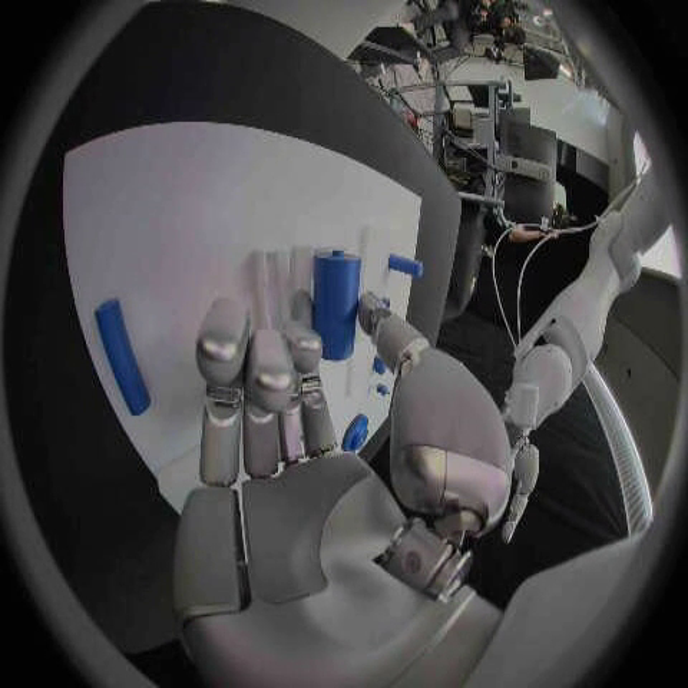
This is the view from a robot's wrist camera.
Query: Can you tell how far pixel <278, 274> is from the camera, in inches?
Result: 5 inches
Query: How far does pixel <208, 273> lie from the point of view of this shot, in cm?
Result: 9 centimeters
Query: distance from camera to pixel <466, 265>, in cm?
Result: 112 centimeters
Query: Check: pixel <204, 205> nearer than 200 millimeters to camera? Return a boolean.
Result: true
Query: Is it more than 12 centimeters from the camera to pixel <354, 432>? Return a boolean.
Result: true
